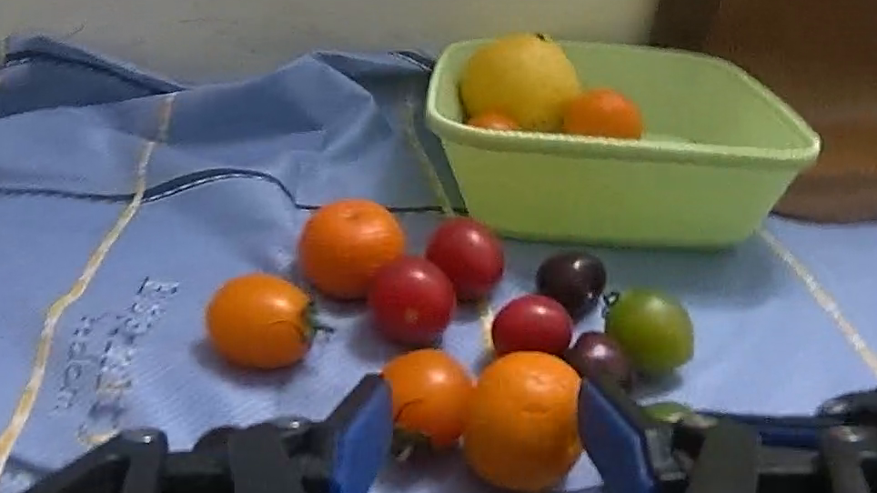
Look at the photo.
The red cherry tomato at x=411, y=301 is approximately 28 millimeters in width.
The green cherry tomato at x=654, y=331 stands 24 millimeters high.
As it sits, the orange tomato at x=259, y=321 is 24 millimeters tall.
